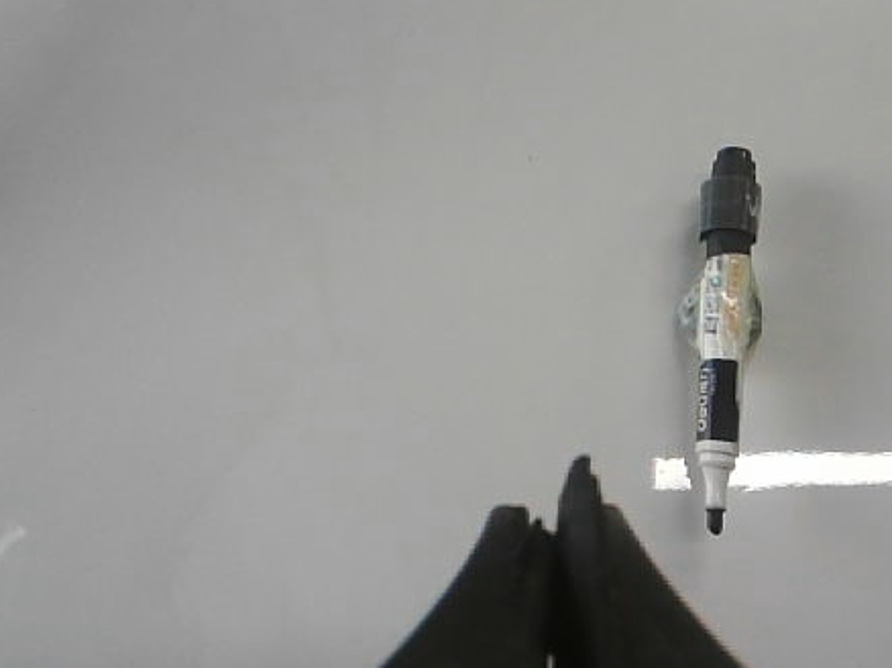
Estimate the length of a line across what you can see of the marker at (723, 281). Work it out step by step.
True size ≈ 12.5 cm
Endpoints: (723, 149), (723, 514)
Size in the image = 514 − 149 = 365 px
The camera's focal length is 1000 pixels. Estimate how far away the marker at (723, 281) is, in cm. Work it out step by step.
Distance from the camera = focal length × true size ÷ size in the image = 1000 × 12.5 ÷ 365 = 34.2 cm
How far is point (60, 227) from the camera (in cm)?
38.3
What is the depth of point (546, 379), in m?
0.37
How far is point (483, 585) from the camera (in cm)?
10.2
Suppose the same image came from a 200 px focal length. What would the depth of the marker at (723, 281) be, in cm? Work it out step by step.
Distance from the camera = focal length × true size ÷ size in the image = 200 × 12.5 ÷ 365 = 6.8 cm
